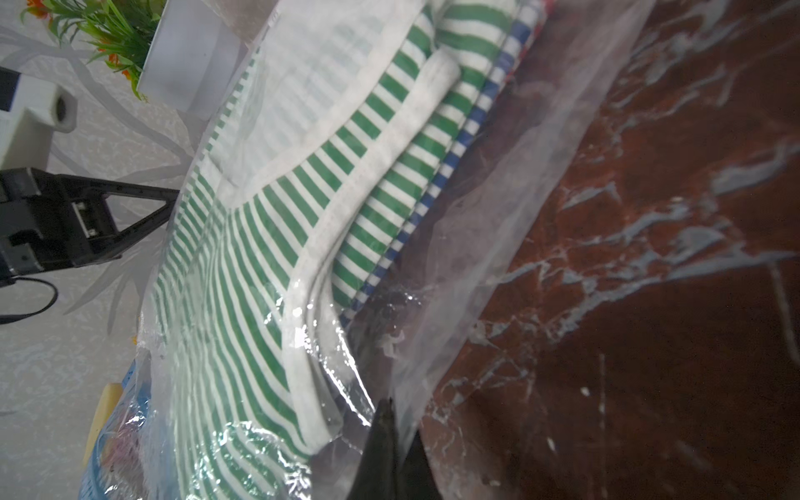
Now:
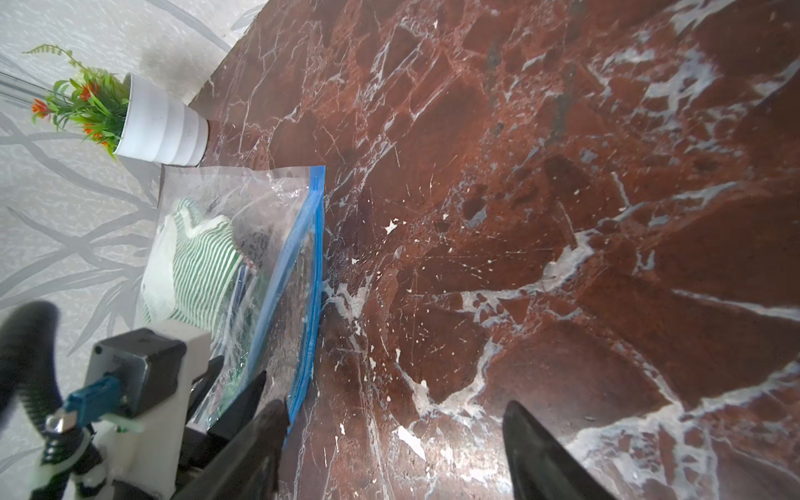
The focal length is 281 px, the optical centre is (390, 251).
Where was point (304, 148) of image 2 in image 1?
hidden
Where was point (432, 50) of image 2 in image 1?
out of view
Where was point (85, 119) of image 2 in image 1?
[101, 33]
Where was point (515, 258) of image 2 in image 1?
out of view
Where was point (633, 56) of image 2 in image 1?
out of view
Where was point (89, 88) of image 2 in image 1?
out of view
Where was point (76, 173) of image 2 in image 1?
[120, 106]
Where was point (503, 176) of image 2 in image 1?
out of view
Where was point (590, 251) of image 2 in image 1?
out of view
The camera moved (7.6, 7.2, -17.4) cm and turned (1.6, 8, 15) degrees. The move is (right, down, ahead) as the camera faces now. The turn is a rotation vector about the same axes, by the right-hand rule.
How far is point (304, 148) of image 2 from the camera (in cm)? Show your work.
Match in image 1: hidden, so can't triangulate
Depth by eye ≈ 33.7 cm
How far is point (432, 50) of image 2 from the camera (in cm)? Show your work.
Match in image 1: out of view, so can't triangulate
Depth by eye ≈ 23.8 cm
